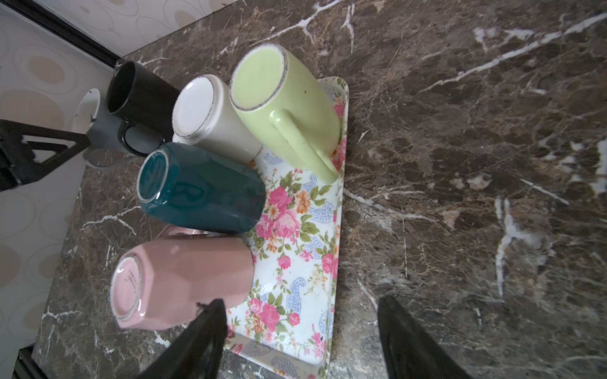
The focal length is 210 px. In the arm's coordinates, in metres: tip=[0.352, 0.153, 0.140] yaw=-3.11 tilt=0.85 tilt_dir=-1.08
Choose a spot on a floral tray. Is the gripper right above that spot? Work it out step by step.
Floral tray: pixel (305, 256)
Spot straight below the gripper: (361, 277)
Offset right in the image ≈ -0.056 m
Offset up in the image ≈ 0.019 m
Image right, in the arm's axes = (cos(yaw), sin(yaw)) = (cos(-3.11), sin(-3.11)) = (-1.000, -0.032)
Image up, in the arm's axes = (-sin(yaw), cos(yaw)) = (0.032, -1.000)
Move = offset right * image right + offset up * image up = -0.056 * (-1.000, -0.032) + 0.019 * (0.032, -1.000) = (0.057, -0.017) m
Target = tip + move = (0.352, 0.153) + (0.057, -0.017) = (0.409, 0.136) m
Distance to move = sqrt(0.057^2 + (-0.017)^2) = 0.059 m
Lined up (within 0.02 m)? 0.059 >= 0.02, so no
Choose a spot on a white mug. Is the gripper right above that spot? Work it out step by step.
White mug: pixel (203, 108)
Spot straight below the gripper: (361, 277)
Offset right in the image ≈ -0.135 m
Offset up in the image ≈ 0.163 m
Image right, in the arm's axes = (cos(yaw), sin(yaw)) = (cos(-3.11), sin(-3.11)) = (-1.000, -0.032)
Image up, in the arm's axes = (-sin(yaw), cos(yaw)) = (0.032, -1.000)
Move = offset right * image right + offset up * image up = -0.135 * (-1.000, -0.032) + 0.163 * (0.032, -1.000) = (0.140, -0.159) m
Target = tip + move = (0.352, 0.153) + (0.140, -0.159) = (0.492, -0.006) m
Distance to move = sqrt(0.140^2 + (-0.159)^2) = 0.212 m
Lined up (within 0.02 m)? 0.212 >= 0.02, so no
